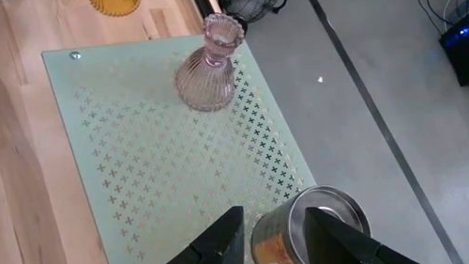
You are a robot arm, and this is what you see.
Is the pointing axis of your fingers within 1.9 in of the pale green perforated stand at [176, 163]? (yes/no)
No.

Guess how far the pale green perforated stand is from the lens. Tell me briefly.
About 12.1 in from the camera.

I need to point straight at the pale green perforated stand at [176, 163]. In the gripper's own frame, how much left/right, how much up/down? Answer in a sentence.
Shift 3.4 in left and 2.0 in down.

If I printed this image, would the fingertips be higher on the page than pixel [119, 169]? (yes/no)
No.

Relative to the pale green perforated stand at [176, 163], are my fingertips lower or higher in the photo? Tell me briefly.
The fingertips are lower in the photo.

